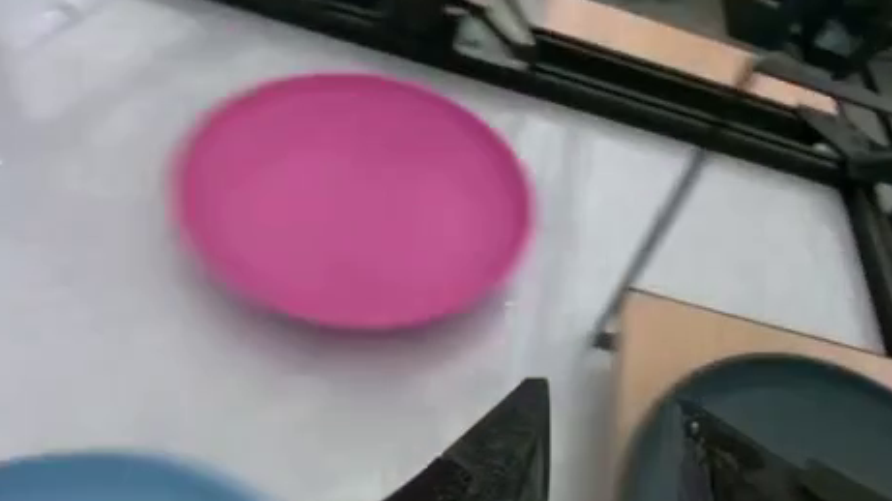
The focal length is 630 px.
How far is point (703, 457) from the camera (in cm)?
8.5
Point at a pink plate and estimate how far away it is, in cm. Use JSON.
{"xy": [353, 196], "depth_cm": 35.3}
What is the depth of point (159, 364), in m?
0.268
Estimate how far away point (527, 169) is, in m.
0.404
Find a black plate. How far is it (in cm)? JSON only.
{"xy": [831, 418], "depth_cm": 27.9}
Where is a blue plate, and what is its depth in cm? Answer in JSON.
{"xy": [99, 492], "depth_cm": 20.9}
